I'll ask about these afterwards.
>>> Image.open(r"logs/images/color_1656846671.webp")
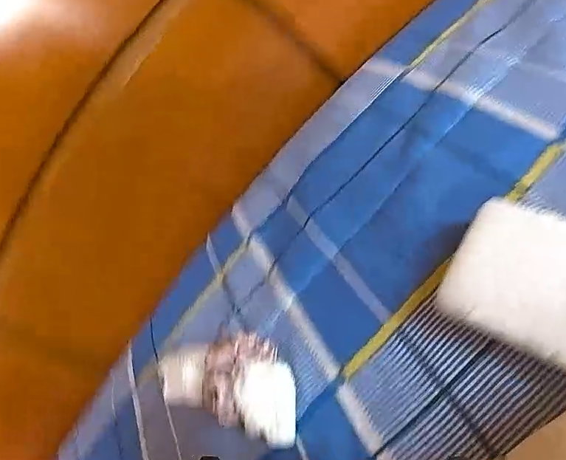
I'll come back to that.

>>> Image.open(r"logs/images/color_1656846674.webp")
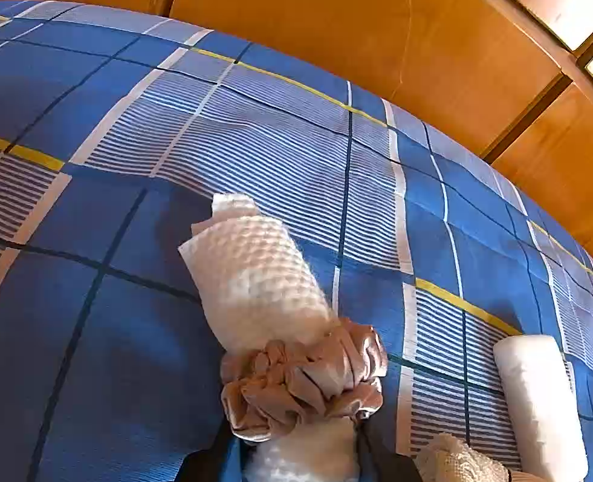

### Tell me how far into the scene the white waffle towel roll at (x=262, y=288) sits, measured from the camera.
10.7 centimeters or so.

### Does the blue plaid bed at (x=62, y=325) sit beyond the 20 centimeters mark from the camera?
no

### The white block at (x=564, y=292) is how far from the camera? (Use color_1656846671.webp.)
The depth is 14.1 centimeters.

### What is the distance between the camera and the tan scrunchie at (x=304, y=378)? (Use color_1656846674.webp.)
9.2 centimeters, roughly.

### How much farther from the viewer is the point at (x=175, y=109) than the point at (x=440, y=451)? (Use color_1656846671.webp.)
21.8 centimeters behind.

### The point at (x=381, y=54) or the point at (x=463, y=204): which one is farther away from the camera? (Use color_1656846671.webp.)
Probably the point at (x=381, y=54).

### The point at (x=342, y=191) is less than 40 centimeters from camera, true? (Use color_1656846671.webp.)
yes

